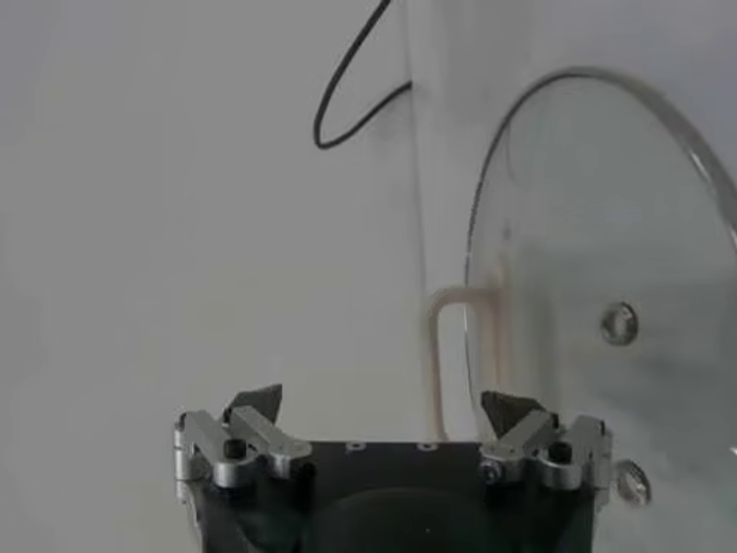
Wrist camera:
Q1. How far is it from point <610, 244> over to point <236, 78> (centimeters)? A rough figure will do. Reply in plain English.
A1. The distance of point <610, 244> from point <236, 78> is about 50 cm.

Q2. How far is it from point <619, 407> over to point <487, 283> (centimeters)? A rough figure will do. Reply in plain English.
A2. The distance of point <619, 407> from point <487, 283> is about 15 cm.

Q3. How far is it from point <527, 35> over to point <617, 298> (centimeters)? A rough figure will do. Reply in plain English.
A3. The distance of point <527, 35> from point <617, 298> is about 16 cm.

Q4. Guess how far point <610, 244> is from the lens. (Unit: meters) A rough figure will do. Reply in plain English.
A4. Relative to the camera, point <610, 244> sits at a depth of 0.21 m.

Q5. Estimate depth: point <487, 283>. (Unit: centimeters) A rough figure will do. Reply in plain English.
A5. Point <487, 283> has a depth from the camera of 35 cm.

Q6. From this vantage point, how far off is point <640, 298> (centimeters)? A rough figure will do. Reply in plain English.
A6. Relative to the camera, point <640, 298> sits at a depth of 19 cm.

